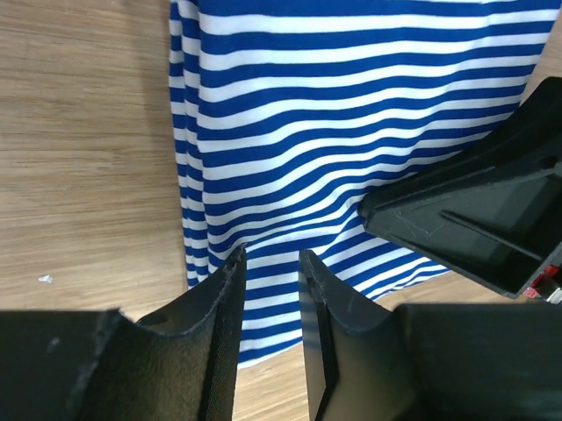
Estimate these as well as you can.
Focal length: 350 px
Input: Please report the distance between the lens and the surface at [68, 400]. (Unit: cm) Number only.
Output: 2.8
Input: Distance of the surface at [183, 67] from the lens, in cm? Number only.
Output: 12.0
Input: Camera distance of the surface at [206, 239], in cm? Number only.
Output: 15.3
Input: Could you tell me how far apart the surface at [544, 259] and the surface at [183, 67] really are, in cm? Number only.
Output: 17.4
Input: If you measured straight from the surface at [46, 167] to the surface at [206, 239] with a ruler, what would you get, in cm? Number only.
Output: 6.6
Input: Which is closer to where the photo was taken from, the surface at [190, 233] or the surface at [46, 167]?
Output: surface at [46, 167]
